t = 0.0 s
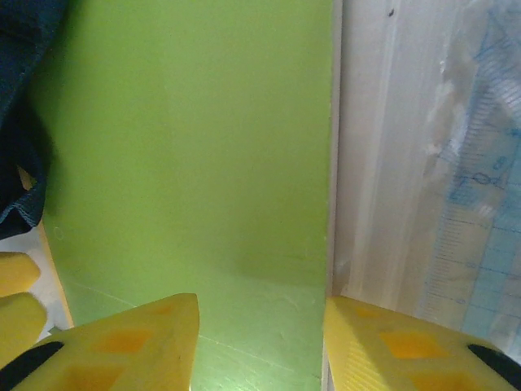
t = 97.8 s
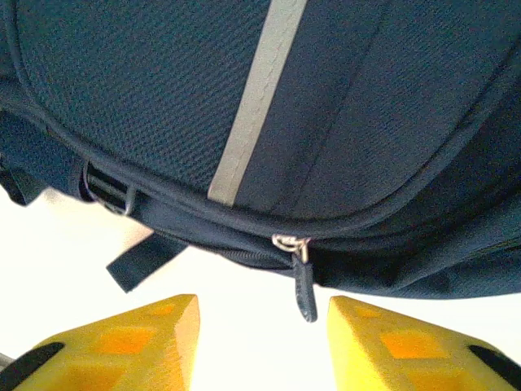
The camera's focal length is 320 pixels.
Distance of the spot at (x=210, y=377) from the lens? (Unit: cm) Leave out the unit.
24.8

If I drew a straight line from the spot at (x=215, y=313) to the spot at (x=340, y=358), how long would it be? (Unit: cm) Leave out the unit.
16.2

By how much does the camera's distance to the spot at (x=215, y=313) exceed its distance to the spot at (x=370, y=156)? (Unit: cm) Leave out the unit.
13.4

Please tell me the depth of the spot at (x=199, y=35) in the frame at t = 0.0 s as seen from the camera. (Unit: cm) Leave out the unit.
8.1

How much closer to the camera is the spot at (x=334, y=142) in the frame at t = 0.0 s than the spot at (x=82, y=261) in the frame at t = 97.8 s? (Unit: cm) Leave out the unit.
21.2

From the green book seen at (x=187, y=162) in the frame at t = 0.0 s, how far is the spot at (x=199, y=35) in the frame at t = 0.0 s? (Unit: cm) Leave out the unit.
3.5

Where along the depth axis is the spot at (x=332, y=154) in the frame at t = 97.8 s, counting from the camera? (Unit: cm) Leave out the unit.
9.6

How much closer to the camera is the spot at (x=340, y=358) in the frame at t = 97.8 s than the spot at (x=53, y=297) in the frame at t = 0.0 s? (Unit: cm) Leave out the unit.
10.3

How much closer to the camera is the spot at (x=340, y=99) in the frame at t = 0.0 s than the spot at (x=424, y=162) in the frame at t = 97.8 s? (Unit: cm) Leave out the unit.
2.1

